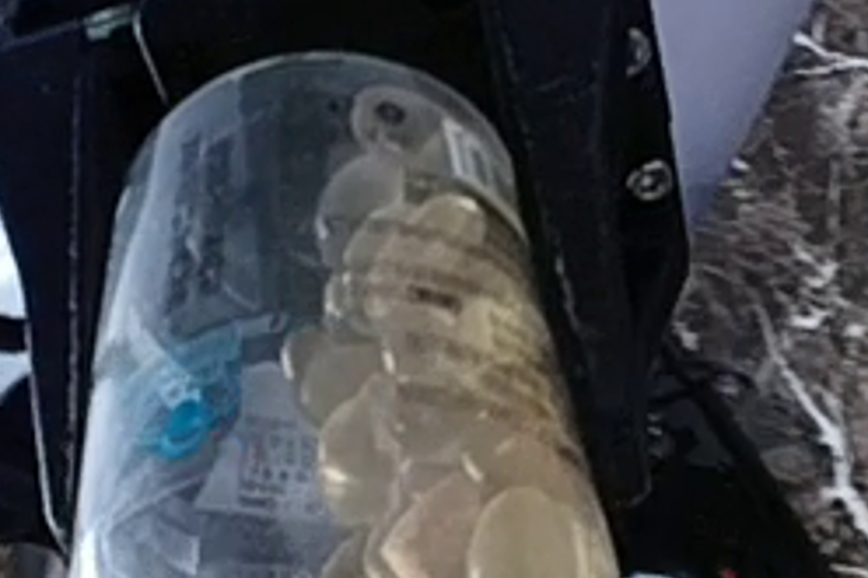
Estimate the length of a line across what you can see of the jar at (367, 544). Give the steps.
Real size ~ 4.6 cm
Opposite edges: (76, 551), (608, 540)
Size in the image = sqrt((608 - 76)**2 + (551 - 540)**2) = 532 px
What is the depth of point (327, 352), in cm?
10.0
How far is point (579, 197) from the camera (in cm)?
12.8
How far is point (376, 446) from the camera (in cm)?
9.4
